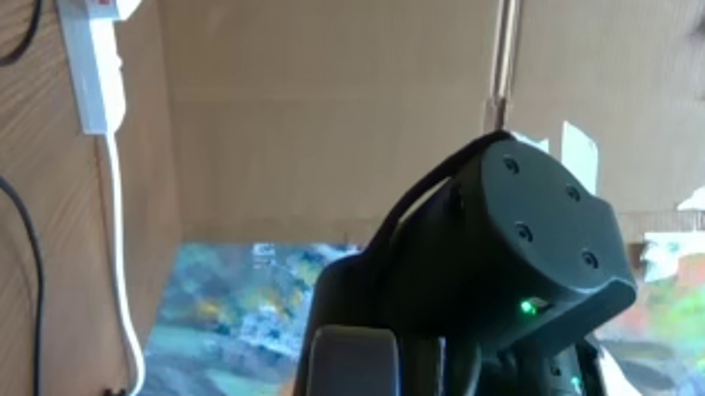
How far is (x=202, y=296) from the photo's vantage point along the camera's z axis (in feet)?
3.595

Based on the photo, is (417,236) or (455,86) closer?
(417,236)

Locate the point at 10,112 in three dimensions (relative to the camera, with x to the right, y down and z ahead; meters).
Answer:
(-0.220, -0.055, 0.454)

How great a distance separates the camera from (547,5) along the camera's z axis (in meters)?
0.919

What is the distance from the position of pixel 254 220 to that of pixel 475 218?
81.8cm

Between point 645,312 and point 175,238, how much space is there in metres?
0.710

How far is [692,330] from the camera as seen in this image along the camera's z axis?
1.151m

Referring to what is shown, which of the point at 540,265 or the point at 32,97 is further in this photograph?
the point at 32,97

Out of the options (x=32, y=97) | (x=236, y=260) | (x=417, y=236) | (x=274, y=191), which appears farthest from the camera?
(x=236, y=260)

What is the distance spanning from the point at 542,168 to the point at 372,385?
175 millimetres

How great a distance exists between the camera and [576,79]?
962 millimetres

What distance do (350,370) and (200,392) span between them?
1.146 m

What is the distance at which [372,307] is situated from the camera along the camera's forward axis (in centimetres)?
25.9

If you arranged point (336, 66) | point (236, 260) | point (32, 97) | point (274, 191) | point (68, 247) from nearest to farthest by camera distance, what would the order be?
point (32, 97) < point (68, 247) < point (336, 66) < point (274, 191) < point (236, 260)

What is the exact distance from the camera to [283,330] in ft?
3.697

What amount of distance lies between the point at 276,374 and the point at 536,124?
55.7cm

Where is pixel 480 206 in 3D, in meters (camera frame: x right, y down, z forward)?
(0.037, 0.003, 0.219)

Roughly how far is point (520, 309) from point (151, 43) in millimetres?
709

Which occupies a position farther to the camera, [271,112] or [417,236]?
[271,112]

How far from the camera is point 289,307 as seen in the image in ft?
3.640

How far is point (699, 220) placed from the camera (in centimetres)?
106.5

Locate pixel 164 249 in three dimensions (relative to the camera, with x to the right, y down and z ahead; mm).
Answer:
(-237, 65, 901)

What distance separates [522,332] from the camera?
9.42 inches
